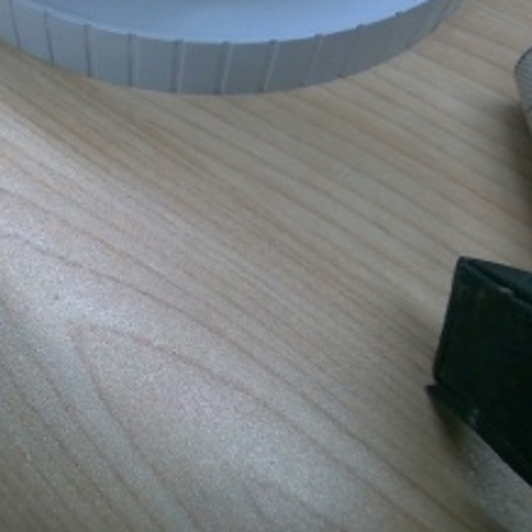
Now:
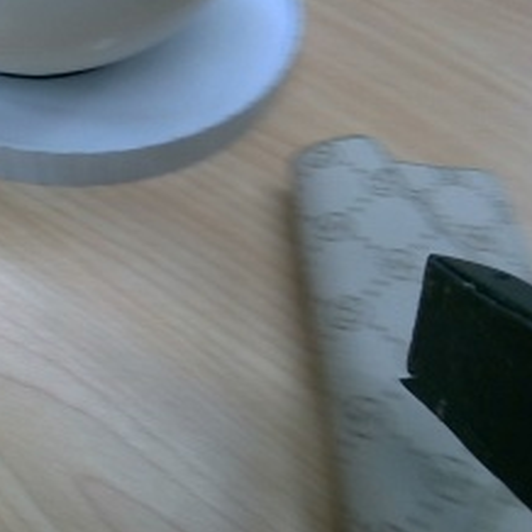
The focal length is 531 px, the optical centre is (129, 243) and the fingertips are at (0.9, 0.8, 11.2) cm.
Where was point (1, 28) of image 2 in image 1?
out of view
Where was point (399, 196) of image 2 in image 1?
out of view
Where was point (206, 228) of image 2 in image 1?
[395, 150]
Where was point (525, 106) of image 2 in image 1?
out of view
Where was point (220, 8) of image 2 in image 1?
out of view
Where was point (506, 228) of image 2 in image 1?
out of view
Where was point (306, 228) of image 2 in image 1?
out of view
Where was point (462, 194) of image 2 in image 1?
out of view
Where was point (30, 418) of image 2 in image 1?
[169, 393]
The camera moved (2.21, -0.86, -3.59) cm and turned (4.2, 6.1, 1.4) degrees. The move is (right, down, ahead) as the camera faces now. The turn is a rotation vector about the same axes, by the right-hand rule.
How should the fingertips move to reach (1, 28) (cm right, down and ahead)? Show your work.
In image 1: out of view, so can't triangulate
Depth by eye ≈ 12.2 cm
Right of the camera = (x - centre x) * depth / focal length = (1 - 129) * 12.2 / 531 = -2.9 cm
Down from the camera = (y - centre y) * depth / focal length = (28 - 243) * 12.2 / 531 = -4.9 cm
Offset = (right, down, depth) - fingertips = (-2.9, -4.9, 12.2) - (0.9, 0.8, 11.2) = (-3.8, -5.7, 1.0) cm
Between the fingers? no
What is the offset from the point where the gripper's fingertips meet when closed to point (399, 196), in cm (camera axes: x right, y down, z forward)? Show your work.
In image 1: out of view, so can't triangulate
Depth by eye ≈ 14.0 cm
Right of the camera = (x - centre x) * depth / focal length = (399 - 129) * 14.0 / 531 = 7.1 cm
Down from the camera = (y - centre y) * depth / focal length = (196 - 243) * 14.0 / 531 = -1.2 cm
Offset = (right, down, depth) - fingertips = (7.1, -1.2, 14.0) - (0.9, 0.8, 11.2) = (6.2, -2.0, 2.8) cm
Between the fingers? no
